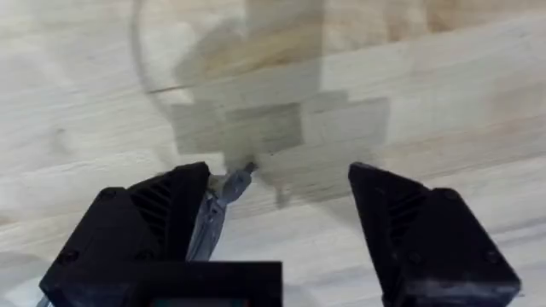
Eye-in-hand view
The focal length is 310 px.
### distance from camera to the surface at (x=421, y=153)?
From the lens, the surface at (x=421, y=153) is about 0.293 metres away.

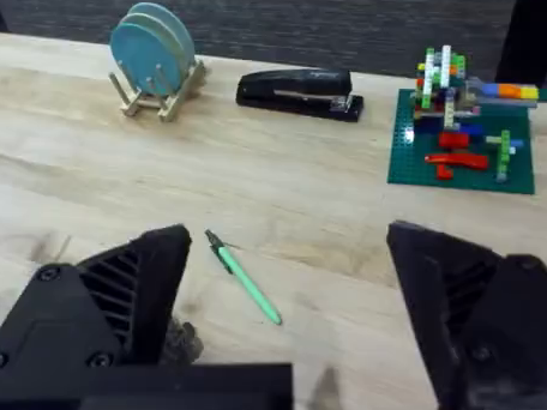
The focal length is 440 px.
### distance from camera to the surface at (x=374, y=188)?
From the lens, the surface at (x=374, y=188) is about 0.520 metres away.

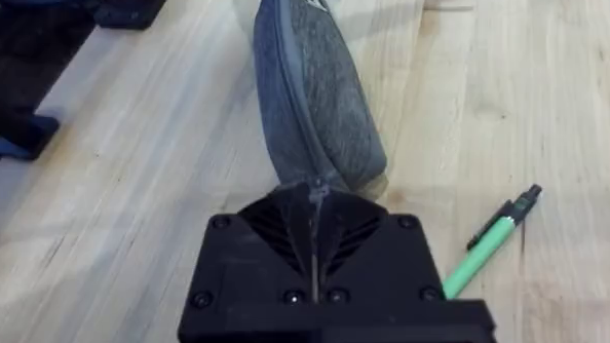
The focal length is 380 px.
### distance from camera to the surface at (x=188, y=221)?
From the lens, the surface at (x=188, y=221) is about 0.292 metres away.

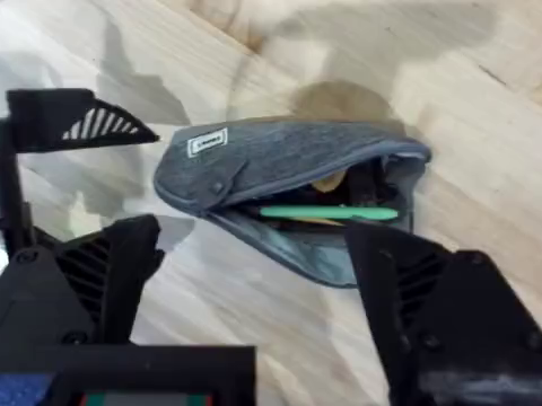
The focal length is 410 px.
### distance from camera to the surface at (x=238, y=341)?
From the lens, the surface at (x=238, y=341) is about 0.473 metres away.

